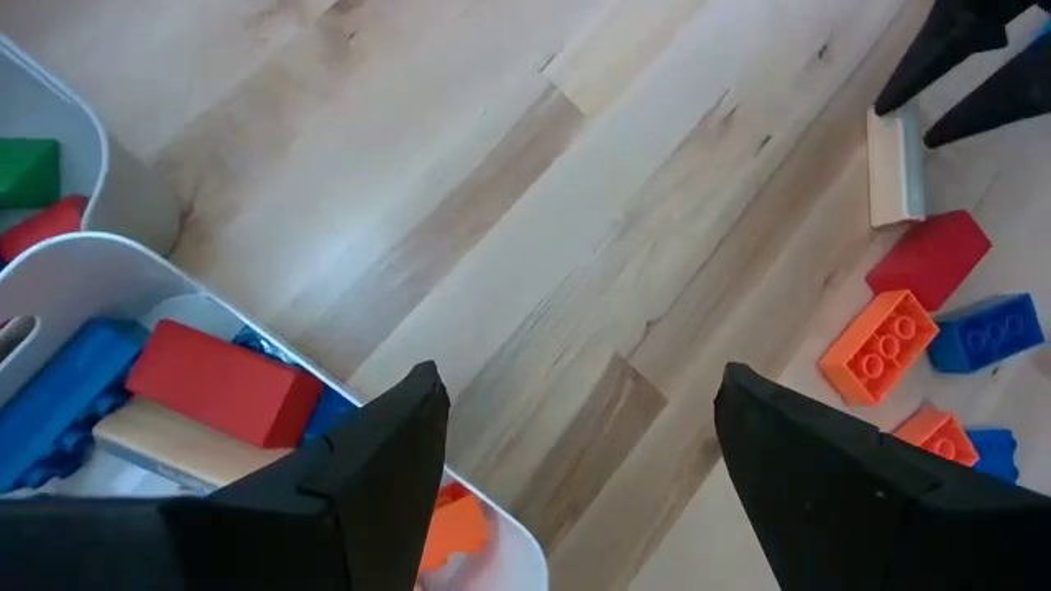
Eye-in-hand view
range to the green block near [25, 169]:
20.5 cm.
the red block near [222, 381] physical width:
3.1 cm.
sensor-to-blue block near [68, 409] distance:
18.9 cm.
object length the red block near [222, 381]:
6.5 cm.
